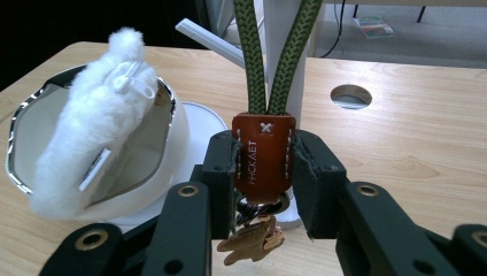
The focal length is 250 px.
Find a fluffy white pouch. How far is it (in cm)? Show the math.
Location: (114, 89)
Edge pixels: (51, 218), (141, 35)
Size in the image = sqrt((141 - 51)^2 + (218 - 35)^2) = 204 px
Actual size ≈ 12.4 cm
Depth = focal length * actual size / size in the image = 250 * 12.4 / 204 = 15.2 cm
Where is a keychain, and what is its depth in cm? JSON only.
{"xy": [262, 127], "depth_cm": 9.0}
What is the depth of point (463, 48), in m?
1.439
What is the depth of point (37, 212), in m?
0.137
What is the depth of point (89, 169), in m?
0.131
